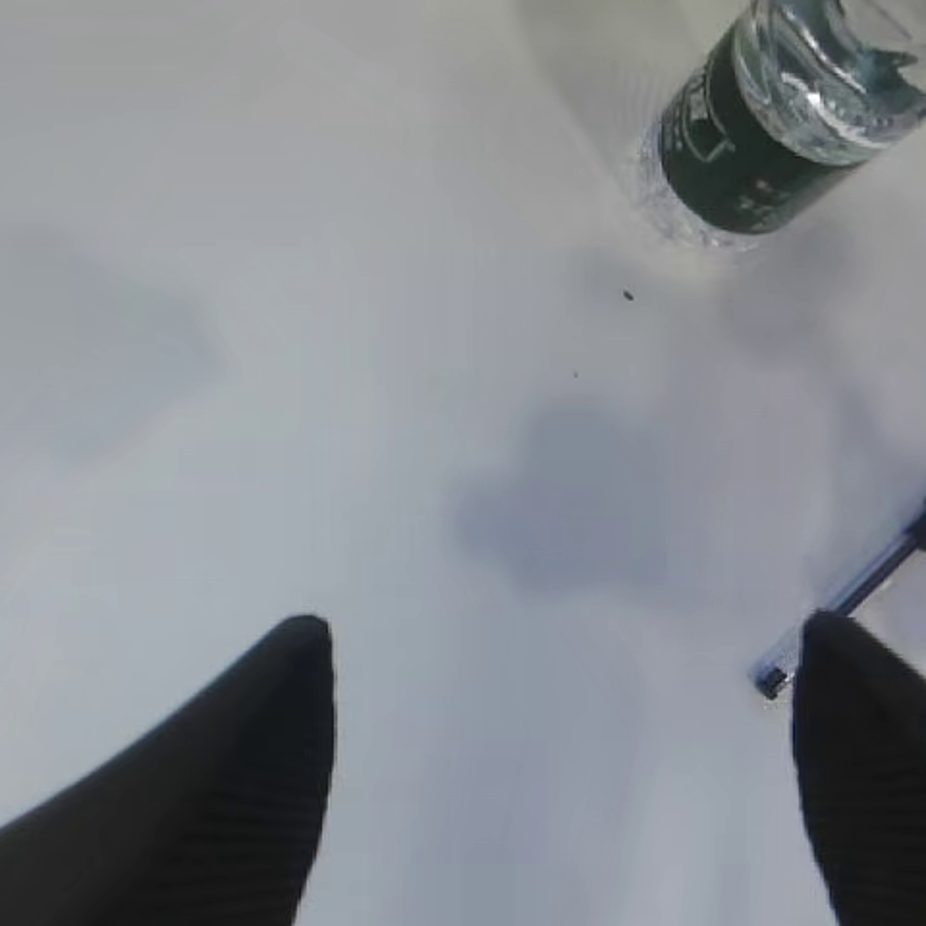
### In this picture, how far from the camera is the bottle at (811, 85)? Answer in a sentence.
From where the picture was taken, the bottle at (811, 85) is about 253 mm away.

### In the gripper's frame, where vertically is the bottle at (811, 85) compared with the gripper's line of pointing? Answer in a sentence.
Viewed through the wrist-mounted camera, the bottle at (811, 85) is displaced vertically from the gripper's boresight by 67 mm up.

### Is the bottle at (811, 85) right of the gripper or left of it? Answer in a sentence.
The bottle at (811, 85) lies to the gripper's right.

